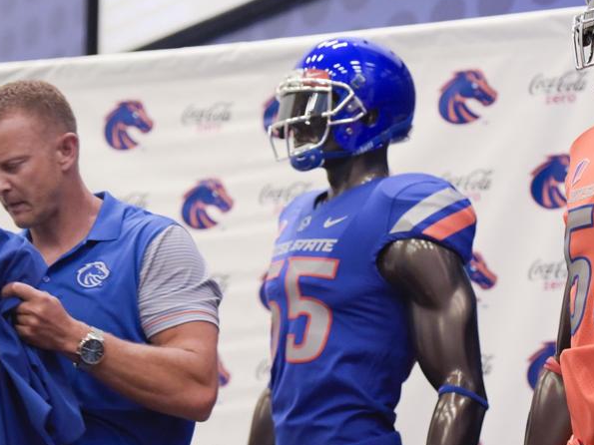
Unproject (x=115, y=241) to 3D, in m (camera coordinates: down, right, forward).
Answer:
(0.04, -0.33, 5.03)

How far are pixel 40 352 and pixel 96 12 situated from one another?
643cm

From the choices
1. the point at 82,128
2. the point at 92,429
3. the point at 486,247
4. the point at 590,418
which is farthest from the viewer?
the point at 82,128

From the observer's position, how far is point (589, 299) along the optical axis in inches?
162

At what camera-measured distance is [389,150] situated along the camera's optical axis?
7337mm

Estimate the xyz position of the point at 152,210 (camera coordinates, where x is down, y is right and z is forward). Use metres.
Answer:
(-0.04, -0.42, 8.00)

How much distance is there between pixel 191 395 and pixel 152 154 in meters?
3.40

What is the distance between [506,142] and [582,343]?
9.53ft

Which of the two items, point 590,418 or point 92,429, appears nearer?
point 590,418

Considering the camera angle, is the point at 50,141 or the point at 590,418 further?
the point at 50,141

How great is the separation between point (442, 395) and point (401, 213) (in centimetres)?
41

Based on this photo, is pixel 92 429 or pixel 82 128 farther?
pixel 82 128

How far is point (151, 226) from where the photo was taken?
16.6ft

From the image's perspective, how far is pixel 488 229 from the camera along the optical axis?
6977 mm

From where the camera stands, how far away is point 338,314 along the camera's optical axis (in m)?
4.89

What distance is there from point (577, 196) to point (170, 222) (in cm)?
109

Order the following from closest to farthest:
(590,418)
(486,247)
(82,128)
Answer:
(590,418) → (486,247) → (82,128)

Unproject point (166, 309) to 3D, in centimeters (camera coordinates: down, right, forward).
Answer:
(16, -23, 489)

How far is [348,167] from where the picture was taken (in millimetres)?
5207

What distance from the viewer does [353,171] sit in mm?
5203

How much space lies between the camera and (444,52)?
723cm

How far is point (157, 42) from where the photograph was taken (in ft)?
33.4

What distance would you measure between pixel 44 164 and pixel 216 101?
2871 millimetres
